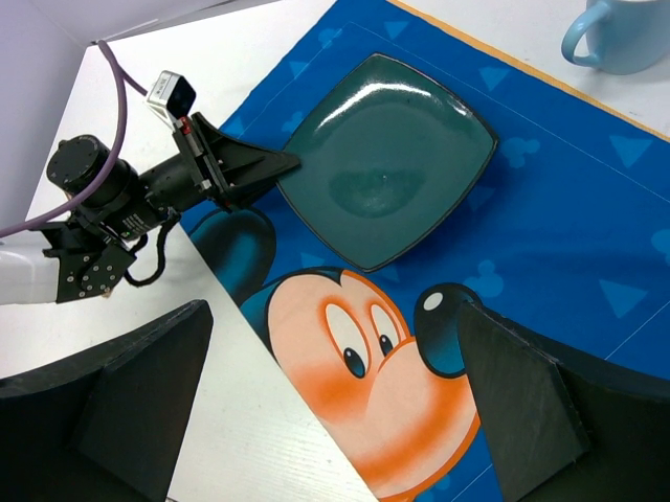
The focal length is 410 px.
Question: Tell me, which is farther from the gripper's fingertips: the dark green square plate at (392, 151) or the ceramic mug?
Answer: The ceramic mug.

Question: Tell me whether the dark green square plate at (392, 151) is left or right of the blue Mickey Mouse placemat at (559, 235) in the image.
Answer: Left.

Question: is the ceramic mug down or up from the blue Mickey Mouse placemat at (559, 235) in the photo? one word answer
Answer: Up.

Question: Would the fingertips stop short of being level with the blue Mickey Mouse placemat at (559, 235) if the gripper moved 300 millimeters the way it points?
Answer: No.

